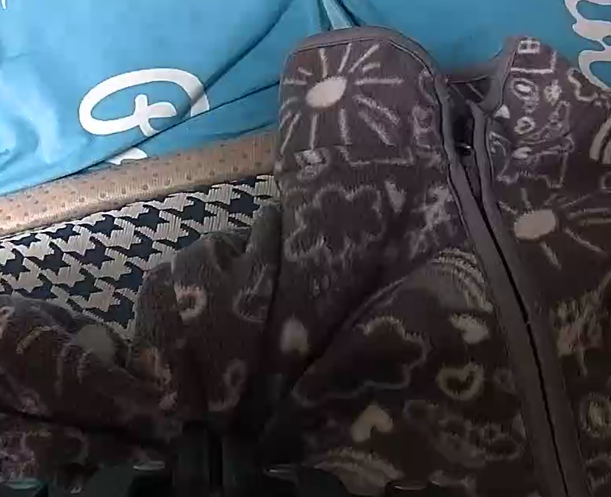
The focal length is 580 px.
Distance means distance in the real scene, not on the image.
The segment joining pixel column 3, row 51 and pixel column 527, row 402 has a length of 0.342 metres.
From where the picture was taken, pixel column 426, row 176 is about 0.217 metres away.
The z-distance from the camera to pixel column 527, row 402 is 0.160 metres.
